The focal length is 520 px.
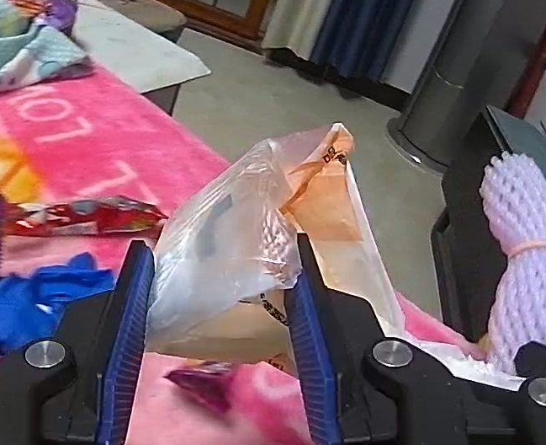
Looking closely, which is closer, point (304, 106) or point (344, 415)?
point (344, 415)

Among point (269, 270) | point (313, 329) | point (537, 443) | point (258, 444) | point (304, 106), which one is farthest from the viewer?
point (304, 106)

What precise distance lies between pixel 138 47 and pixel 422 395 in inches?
36.18

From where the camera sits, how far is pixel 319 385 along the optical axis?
8.3 centimetres

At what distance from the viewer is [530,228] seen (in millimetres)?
268

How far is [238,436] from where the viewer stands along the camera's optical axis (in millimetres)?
244

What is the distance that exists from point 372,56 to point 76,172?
1.98 m

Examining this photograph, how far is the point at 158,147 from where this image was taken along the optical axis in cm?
40.8

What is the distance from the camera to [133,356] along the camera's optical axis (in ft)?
0.30

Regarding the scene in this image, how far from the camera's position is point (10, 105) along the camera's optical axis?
1.227 feet

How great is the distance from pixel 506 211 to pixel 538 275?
0.05 meters

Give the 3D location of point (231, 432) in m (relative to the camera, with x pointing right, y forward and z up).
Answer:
(-0.018, 0.244, -0.105)

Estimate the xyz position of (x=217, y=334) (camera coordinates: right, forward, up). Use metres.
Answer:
(-0.013, 0.121, -0.027)

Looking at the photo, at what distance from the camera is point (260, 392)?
10.62 inches

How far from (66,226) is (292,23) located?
6.508ft

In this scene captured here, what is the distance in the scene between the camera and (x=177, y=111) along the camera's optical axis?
1.62m

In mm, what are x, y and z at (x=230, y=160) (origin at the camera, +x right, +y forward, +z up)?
(-123, 1512, 182)

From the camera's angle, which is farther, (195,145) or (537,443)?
(195,145)

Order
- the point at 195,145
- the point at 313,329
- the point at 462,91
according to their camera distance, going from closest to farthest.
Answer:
1. the point at 313,329
2. the point at 195,145
3. the point at 462,91

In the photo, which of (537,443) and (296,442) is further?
(296,442)

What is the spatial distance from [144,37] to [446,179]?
99.2cm

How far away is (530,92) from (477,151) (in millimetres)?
787

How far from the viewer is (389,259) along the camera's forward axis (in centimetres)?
142.8
